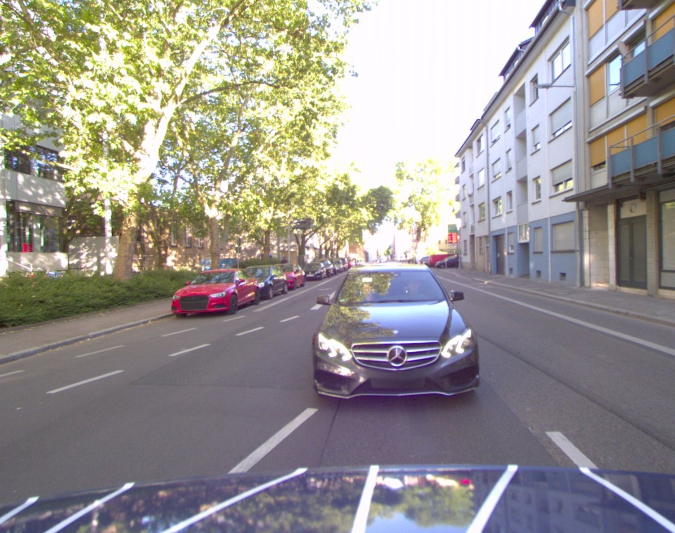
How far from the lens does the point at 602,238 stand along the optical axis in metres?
15.8

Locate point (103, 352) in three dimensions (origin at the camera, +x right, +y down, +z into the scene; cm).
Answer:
(-472, 176, 893)

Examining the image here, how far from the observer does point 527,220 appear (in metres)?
23.4

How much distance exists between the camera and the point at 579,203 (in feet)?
53.1

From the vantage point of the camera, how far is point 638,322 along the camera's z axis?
9.42 meters

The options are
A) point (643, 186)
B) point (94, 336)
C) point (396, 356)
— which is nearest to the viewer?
point (396, 356)

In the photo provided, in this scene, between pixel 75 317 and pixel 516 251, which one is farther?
pixel 516 251

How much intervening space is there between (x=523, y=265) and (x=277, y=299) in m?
15.9

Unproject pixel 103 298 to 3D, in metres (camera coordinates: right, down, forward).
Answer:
(-7.32, 1.00, 13.84)

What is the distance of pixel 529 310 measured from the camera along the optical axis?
39.5ft

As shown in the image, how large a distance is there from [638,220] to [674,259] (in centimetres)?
171

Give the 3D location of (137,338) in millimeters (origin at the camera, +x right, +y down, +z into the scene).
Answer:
(-4684, 1725, 10293)

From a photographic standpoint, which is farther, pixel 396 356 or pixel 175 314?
pixel 175 314

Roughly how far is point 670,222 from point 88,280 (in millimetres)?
19711

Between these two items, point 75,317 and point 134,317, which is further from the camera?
point 134,317

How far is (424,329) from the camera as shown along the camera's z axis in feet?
14.9

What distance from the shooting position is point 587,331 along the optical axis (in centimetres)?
859

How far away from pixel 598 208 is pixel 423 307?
1420cm

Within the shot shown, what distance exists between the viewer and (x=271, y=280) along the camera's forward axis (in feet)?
58.7

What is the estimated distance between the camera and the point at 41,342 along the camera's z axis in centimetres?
979

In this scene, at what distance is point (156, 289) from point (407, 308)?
1350 cm

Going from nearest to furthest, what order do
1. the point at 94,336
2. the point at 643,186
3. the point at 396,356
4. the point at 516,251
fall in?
1. the point at 396,356
2. the point at 94,336
3. the point at 643,186
4. the point at 516,251

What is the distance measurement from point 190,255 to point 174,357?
48.1m
